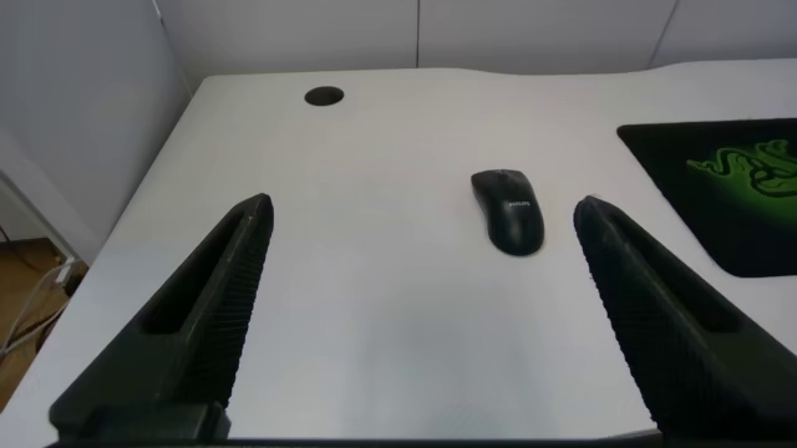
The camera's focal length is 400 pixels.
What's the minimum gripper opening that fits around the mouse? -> About 5.1 cm across.
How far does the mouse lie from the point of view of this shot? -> Around 38.8 cm.
